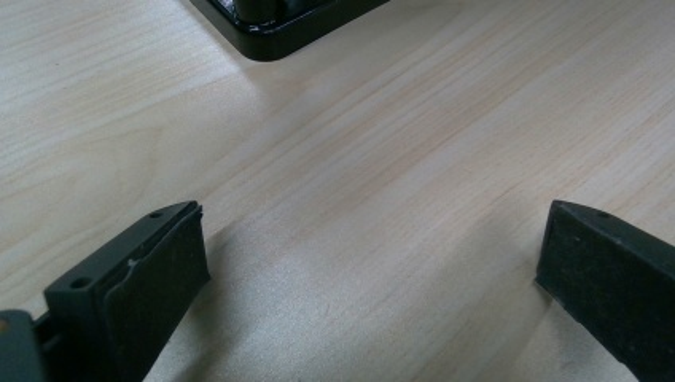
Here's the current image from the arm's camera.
In this photo, does the spot at column 376, row 333 lie less than 20 cm from the point the shot was taken from? Return a boolean. true
I want to know how far the spot at column 343, row 94 is from the spot at column 376, row 333. Answer in a sentence. The spot at column 343, row 94 and the spot at column 376, row 333 sit about 8 cm from each other.
Distance from camera: which is greater, the spot at column 394, row 145 or the spot at column 346, row 32? Answer in a sentence. From the camera's viewpoint, the farther of the spot at column 394, row 145 and the spot at column 346, row 32 is the spot at column 346, row 32.
Determine the distance from the spot at column 346, row 32 to the spot at column 172, row 320. Answer in a sentence. The distance separating the spot at column 346, row 32 and the spot at column 172, row 320 is roughly 12 cm.
